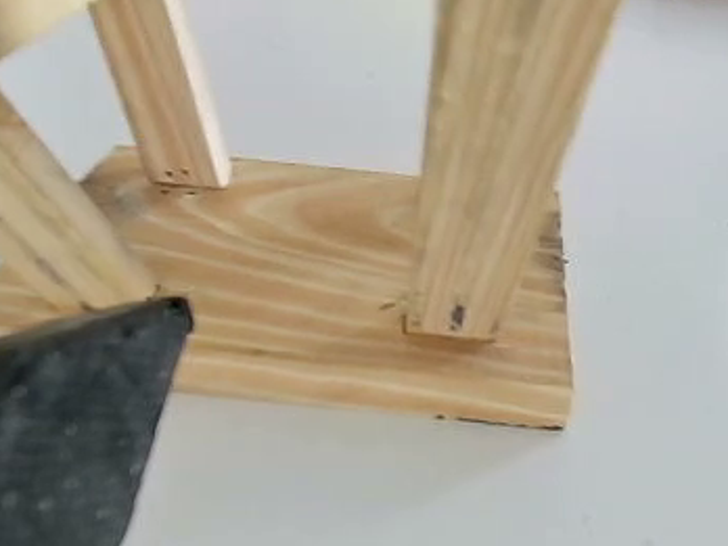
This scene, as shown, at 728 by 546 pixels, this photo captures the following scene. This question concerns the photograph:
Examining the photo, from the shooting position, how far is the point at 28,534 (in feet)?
0.217

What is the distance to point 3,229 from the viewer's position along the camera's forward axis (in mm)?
208

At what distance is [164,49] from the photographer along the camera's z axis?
26.4 centimetres

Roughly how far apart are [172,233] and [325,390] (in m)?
0.107

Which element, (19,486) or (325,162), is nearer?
(19,486)

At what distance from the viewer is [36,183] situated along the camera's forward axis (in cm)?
20.4

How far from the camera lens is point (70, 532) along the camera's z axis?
7.2 centimetres

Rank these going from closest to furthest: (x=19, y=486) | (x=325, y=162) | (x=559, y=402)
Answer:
(x=19, y=486) → (x=559, y=402) → (x=325, y=162)

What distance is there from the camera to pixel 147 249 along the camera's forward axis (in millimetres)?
276

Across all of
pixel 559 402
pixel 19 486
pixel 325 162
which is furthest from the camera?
pixel 325 162

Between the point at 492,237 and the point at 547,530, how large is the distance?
0.099 metres

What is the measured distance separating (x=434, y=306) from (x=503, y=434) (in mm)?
59

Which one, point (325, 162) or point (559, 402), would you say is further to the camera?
point (325, 162)

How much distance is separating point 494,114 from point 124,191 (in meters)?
0.212

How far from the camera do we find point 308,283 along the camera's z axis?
256mm

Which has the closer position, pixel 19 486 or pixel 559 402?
pixel 19 486

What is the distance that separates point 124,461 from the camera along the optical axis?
83 mm

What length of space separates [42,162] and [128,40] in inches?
3.31

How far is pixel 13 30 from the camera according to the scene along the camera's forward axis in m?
0.204

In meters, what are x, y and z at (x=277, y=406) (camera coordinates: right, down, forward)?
(-0.032, 0.051, 0.243)

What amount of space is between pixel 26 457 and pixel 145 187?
0.859 ft

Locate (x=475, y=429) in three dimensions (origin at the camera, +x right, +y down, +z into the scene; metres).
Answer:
(0.042, 0.059, 0.231)

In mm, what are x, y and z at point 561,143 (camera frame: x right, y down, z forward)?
(50, -33, 156)
